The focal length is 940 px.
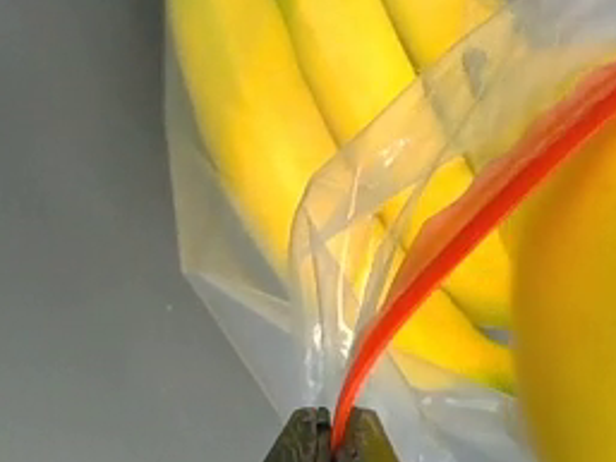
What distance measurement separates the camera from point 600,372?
0.121 meters

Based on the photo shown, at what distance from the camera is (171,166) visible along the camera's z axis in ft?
0.996

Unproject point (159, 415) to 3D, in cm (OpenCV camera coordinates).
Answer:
(-4.8, 6.0, 30.2)

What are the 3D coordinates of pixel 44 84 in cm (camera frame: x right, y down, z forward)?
(-7.9, -4.4, 28.7)

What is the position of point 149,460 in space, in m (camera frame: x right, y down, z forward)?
(-0.051, 0.075, 0.301)

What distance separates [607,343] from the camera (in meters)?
0.119

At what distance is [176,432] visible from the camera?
30.4 cm

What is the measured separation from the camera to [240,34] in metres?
0.294

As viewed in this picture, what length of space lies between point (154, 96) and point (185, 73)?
13 millimetres

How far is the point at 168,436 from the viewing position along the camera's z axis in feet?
0.995

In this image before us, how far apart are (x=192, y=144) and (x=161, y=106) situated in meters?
0.015

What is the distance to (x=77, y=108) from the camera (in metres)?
0.292

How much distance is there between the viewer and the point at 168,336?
0.303 meters

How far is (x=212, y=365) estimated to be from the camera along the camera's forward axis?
12.18 inches
